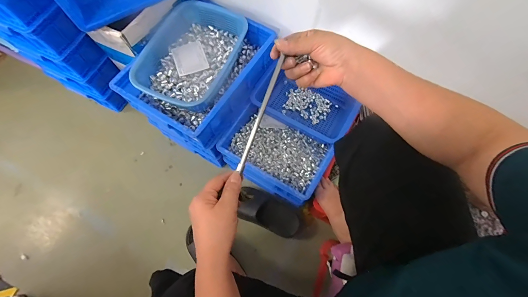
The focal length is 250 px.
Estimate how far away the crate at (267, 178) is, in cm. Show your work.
Edge pixels: (227, 130), (322, 178)
Real size ≈ 32.9 cm
Apparent size = √((322 − 227)² + (178 − 130)²) = 106 px
Depth = focal length × real size / apparent size = 250 × 32.9 / 106 = 77.6 cm
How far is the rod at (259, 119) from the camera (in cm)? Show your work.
Edge pixels: (283, 53), (239, 172)
Real size ≈ 18.6 cm
Apparent size = √((283 − 239)² + (172 − 53)²) = 127 px
Depth = focal length × real size / apparent size = 250 × 18.6 / 127 = 36.6 cm
